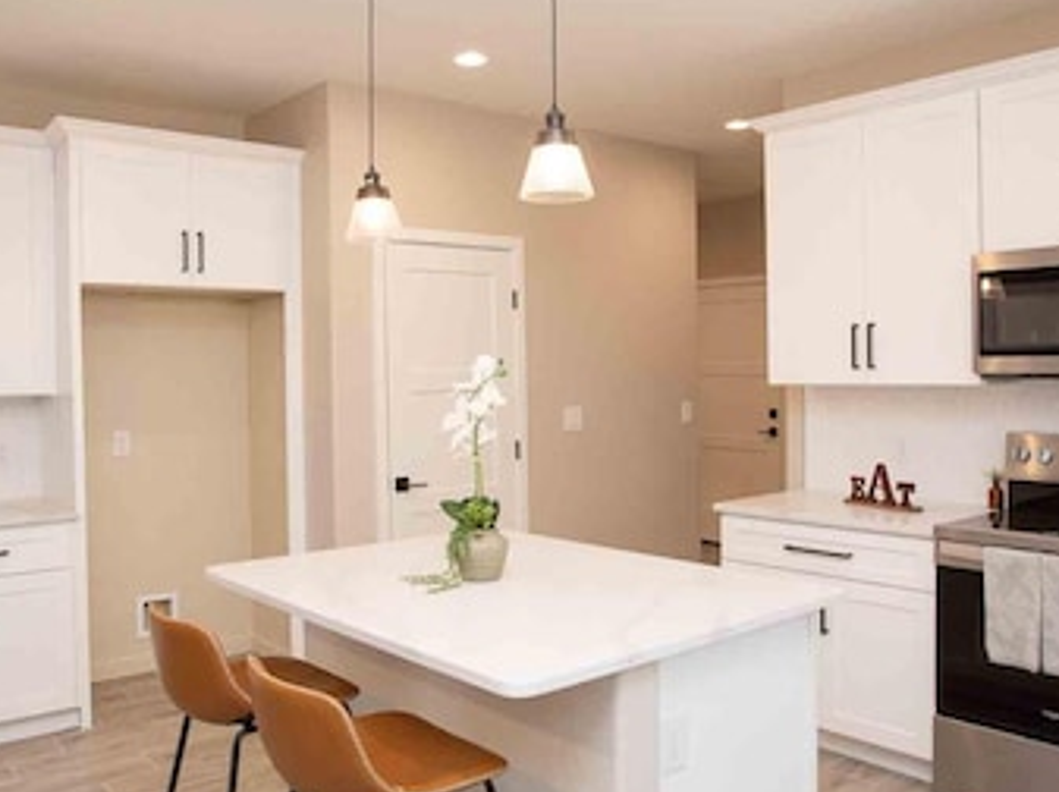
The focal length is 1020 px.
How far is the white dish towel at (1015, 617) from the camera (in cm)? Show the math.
Endpoints: (1011, 549), (1011, 668)
Real size ~ 36.9 cm
Apparent size = 668 - 549 = 119 px
Depth = focal length * real size / apparent size = 1020 * 36.9 / 119 = 316.3 cm
